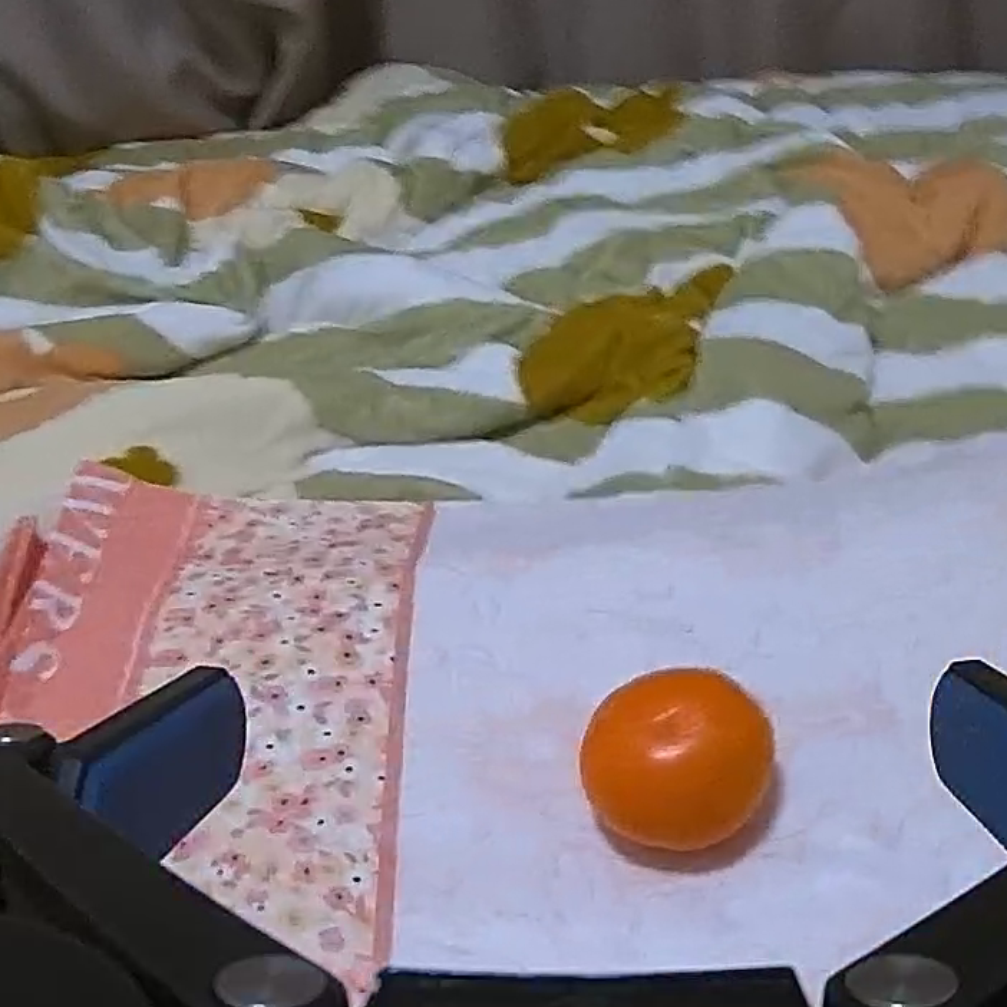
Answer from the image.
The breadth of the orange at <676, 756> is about 6 centimeters.
